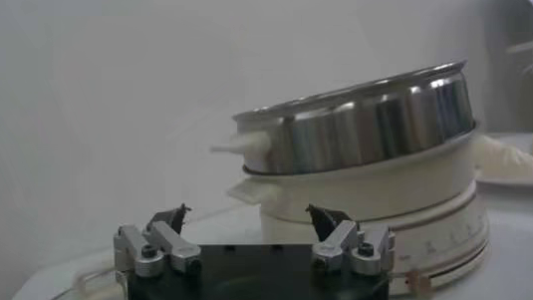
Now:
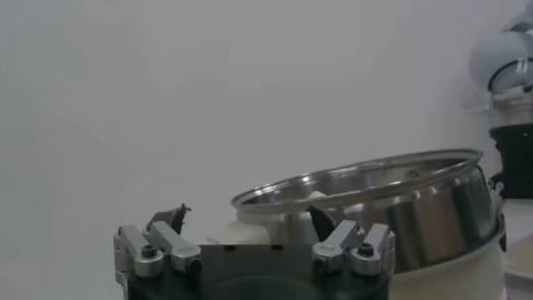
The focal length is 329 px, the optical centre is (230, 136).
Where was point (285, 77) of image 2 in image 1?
[280, 8]
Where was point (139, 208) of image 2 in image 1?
[140, 139]
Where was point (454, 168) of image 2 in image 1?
[437, 71]
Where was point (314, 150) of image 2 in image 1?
[307, 82]
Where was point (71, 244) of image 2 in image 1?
[77, 173]
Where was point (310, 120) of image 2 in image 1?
[304, 52]
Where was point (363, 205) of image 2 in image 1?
[353, 104]
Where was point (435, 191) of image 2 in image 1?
[419, 91]
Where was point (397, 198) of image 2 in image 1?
[384, 97]
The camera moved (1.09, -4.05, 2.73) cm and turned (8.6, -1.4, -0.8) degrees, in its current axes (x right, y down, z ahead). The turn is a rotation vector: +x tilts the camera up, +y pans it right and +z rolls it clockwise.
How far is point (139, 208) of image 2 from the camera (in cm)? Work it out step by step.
Same point in image 1: (140, 139)
Lens distortion: small
Corrected for the turn = (140, 139) rotated by (-8.6, 1.4, 0.8) degrees = (147, 187)
Shift in y = 187 - 208 = -21 px
Pixels from centre = 187 - 136 = 51 px
Depth = (focal length × move down - pixels from centre × move ahead) / shift = (329 × (-4.05) - 51 × 2.73) / (-21) = (-1332.45 - 139.23) / (-21) = -1471.68 / (-21) = 70.1 cm
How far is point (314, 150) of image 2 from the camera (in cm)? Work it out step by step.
Same point in image 1: (307, 82)
Lens distortion: small
Corrected for the turn = (307, 82) rotated by (-8.6, 1.4, 0.8) degrees = (315, 133)
Shift in y = 133 - 150 = -17 px
Pixels from centre = 133 - 136 = -3 px
Depth = (focal length × move down - pixels from centre × move ahead) / shift = (329 × (-4.05) - (-3) × 2.73) / (-17) = (-1332.45 - (-8.19)) / (-17) = -1324.26 / (-17) = 77.9 cm
